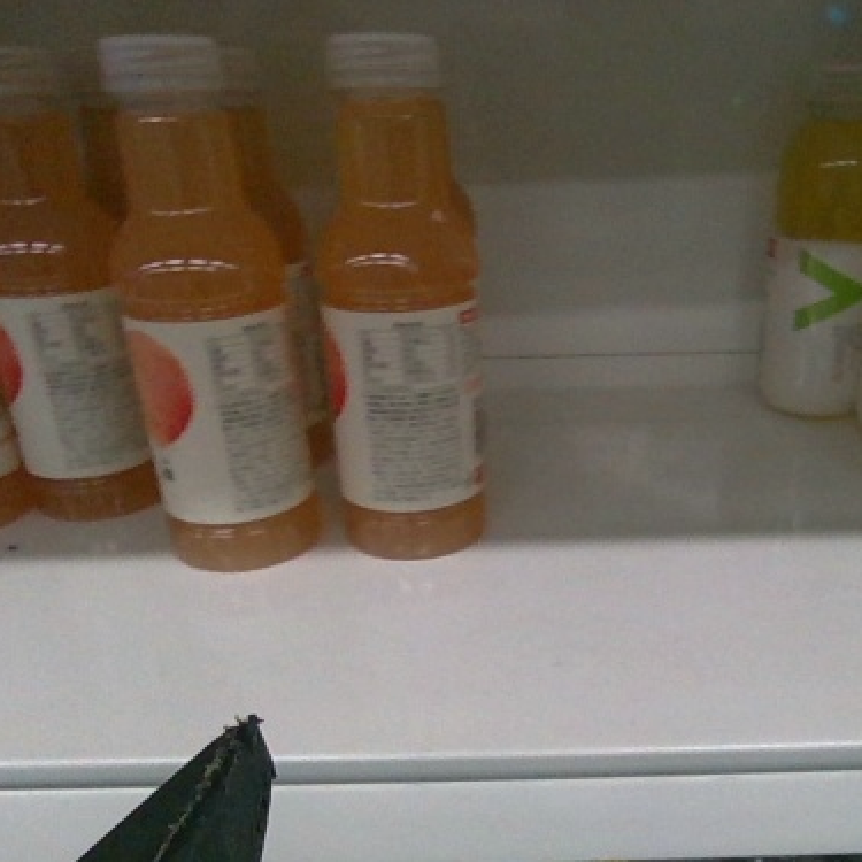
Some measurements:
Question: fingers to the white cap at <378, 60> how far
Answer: 304 millimetres

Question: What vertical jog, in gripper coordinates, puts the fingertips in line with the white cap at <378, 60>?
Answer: 56 millimetres up

